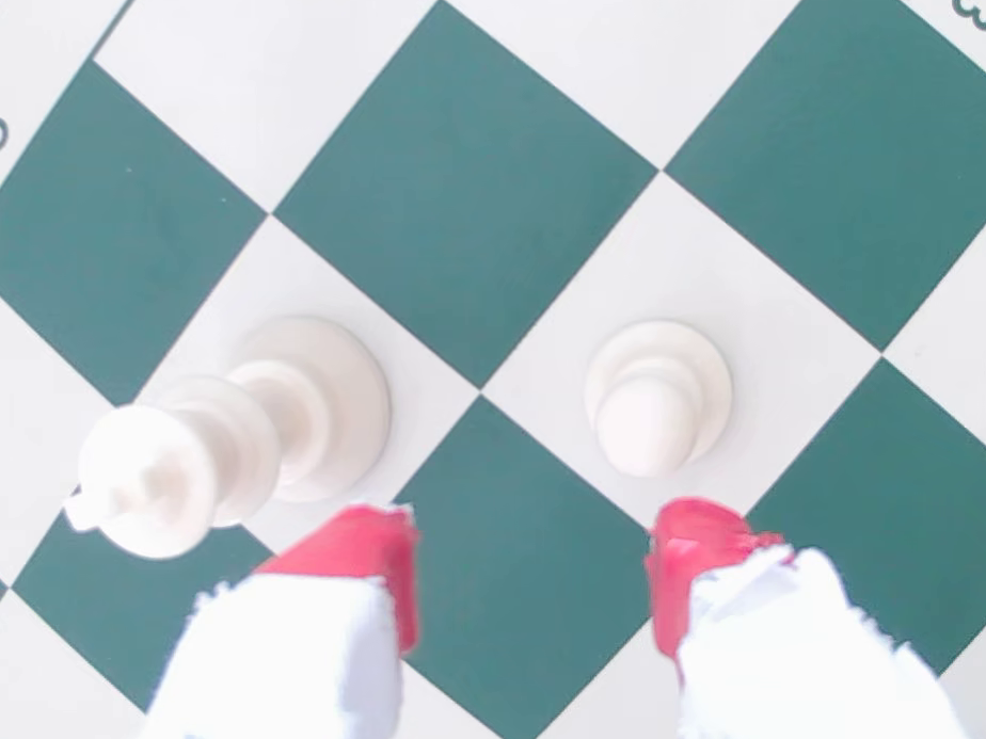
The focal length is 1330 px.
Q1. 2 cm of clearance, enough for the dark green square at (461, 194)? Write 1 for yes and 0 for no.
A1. 0

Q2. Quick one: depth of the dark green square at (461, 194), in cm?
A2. About 17.3 cm

